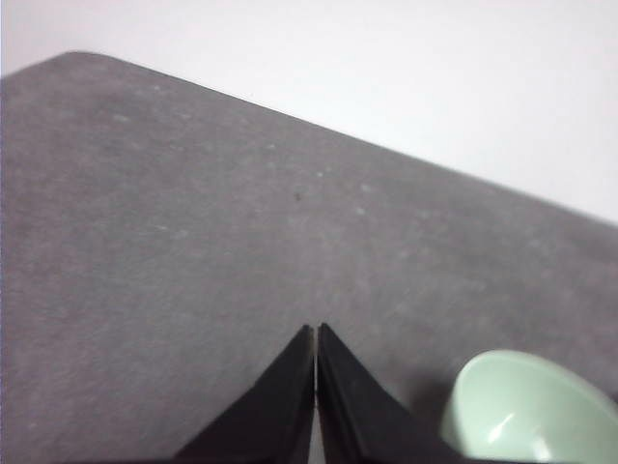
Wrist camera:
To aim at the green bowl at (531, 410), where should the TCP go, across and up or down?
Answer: right by 5.5in / down by 5.4in
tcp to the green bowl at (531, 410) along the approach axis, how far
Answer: 4.8in
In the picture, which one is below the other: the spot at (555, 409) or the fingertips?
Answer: the spot at (555, 409)
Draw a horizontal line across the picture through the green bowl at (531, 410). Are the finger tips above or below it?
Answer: above
